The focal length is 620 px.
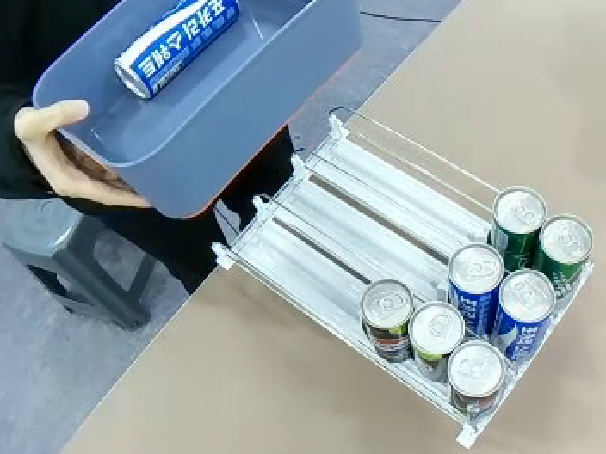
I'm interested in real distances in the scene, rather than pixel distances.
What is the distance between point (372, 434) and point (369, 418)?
0.02 meters

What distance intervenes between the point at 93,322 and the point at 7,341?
13.14 inches

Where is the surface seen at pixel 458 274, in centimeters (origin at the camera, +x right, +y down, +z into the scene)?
(14.1, 4.2, 54.8)

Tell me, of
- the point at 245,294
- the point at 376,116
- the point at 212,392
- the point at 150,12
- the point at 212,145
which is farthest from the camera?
the point at 376,116

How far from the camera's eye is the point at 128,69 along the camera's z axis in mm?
561

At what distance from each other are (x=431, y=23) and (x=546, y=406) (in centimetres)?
177.8

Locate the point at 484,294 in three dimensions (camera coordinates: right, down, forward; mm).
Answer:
(163, 60, 536)

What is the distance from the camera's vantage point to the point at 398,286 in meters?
0.58

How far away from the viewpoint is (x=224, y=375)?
701 millimetres

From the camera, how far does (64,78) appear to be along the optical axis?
55.4 centimetres

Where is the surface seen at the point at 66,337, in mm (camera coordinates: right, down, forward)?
(-740, 333, 1810)

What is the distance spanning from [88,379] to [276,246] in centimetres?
122.3

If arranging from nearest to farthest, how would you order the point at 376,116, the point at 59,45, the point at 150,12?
the point at 150,12
the point at 59,45
the point at 376,116

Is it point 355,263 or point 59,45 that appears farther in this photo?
point 355,263

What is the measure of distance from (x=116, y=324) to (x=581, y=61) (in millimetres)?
1480

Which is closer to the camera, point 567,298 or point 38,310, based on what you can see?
point 567,298

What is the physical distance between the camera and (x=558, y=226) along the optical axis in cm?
54.6

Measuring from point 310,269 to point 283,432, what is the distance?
196mm

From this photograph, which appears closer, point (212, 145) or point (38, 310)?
point (212, 145)

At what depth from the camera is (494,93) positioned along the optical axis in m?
0.80

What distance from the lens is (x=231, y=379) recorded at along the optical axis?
0.70 meters

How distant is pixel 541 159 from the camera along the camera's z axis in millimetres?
740

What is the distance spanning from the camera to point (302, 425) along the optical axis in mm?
654
